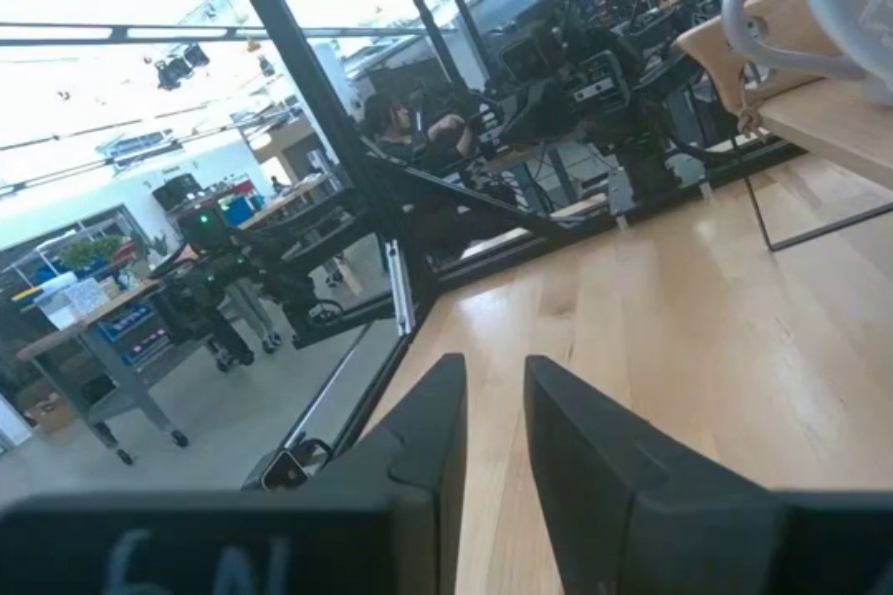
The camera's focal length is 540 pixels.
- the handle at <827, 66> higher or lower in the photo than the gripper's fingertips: higher
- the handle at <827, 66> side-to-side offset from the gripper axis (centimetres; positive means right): 16.5
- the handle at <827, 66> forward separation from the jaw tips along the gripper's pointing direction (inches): 6.9
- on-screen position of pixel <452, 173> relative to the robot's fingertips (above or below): above
